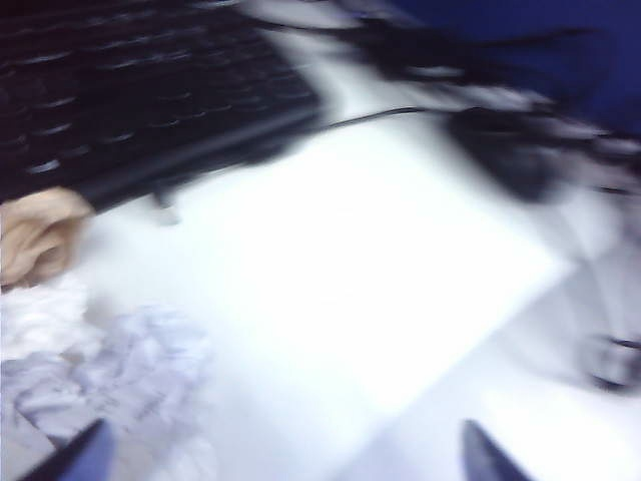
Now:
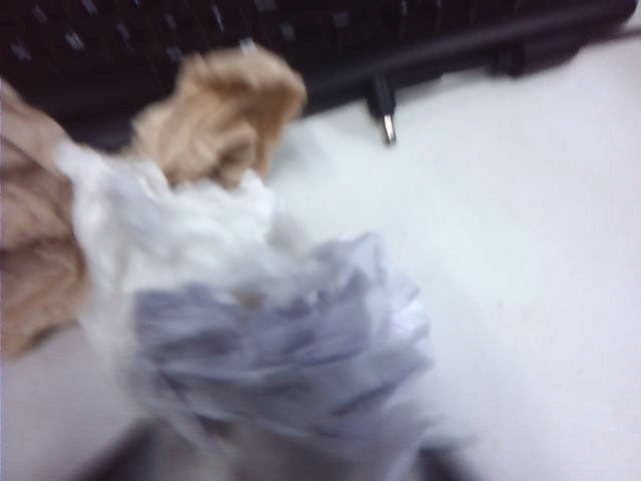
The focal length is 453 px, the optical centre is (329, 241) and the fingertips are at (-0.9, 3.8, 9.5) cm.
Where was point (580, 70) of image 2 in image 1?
[303, 154]
